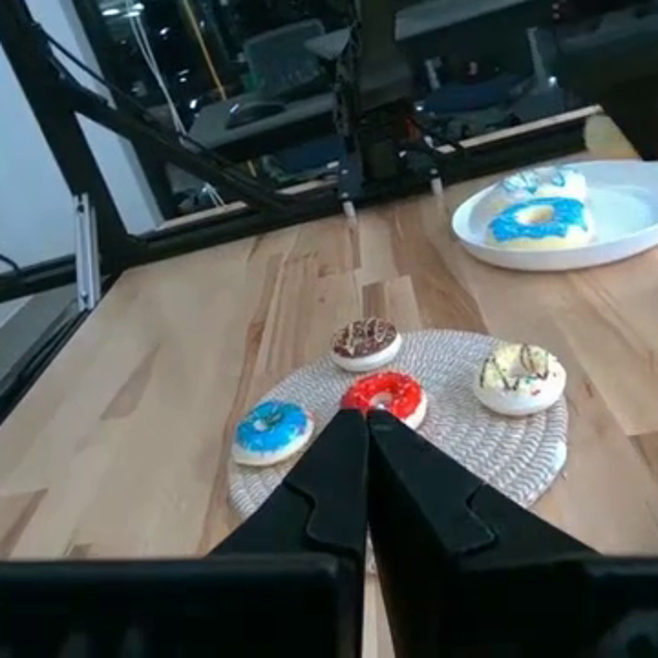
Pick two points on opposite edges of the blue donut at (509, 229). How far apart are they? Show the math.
True size ≈ 7.0 cm
Edges: (490, 222), (583, 214)
Size in pixels = √((583 - 490)² + (222 - 214)²) = 93 px
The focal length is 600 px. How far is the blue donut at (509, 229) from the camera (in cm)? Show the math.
Depth = focal length · true size / size in pixels = 600 · 7.0 / 93 = 45.2 cm
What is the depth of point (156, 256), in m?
0.774
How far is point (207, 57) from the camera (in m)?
3.405
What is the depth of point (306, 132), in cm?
105.4
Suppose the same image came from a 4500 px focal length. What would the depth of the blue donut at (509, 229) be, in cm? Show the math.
Depth = focal length · true size / size in pixels = 4500 · 7.0 / 93 = 338.7 cm
